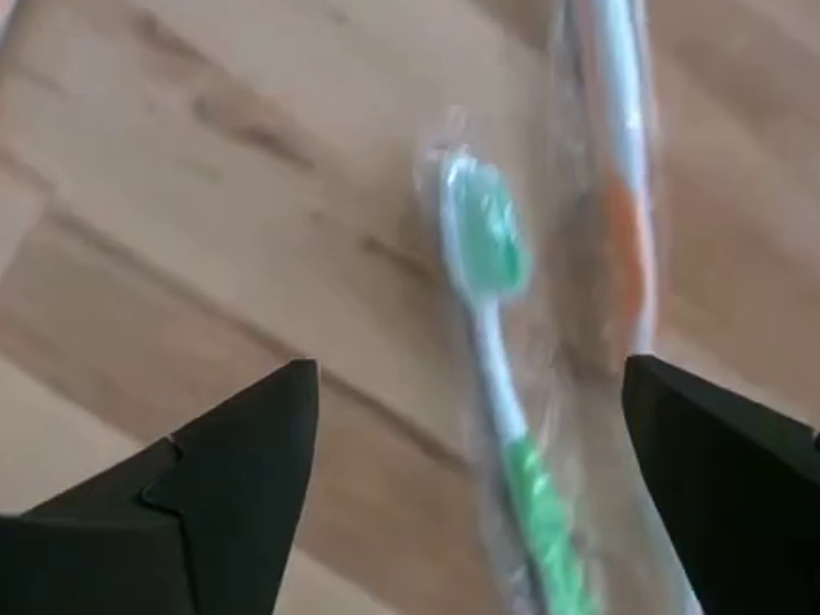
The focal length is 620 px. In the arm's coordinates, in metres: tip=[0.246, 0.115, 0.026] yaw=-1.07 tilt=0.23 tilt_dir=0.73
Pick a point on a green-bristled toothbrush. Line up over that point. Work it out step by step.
Green-bristled toothbrush: pixel (484, 253)
Going straight down, the gripper lands at: (478, 331)
Error right in the picture ≈ 0.002 m
Error up in the picture ≈ 0.018 m
Picture right, in the arm's axes = (cos(yaw), sin(yaw)) = (cos(-1.07), sin(-1.07)) = (0.480, -0.877)
Picture up, in the arm's axes = (-sin(yaw), cos(yaw)) = (0.877, 0.480)
Move = error right · picture right + error up · picture up = 0.002 · (0.480, -0.877) + 0.018 · (0.877, 0.480) = (0.017, 0.007) m
Target = tip + move = (0.246, 0.115) + (0.017, 0.007) = (0.263, 0.122) m
Length of the move = √(0.017² + 0.007²) = 0.018 m
Already lined up (within 0.02 m)? 0.018 < 0.02, so yes
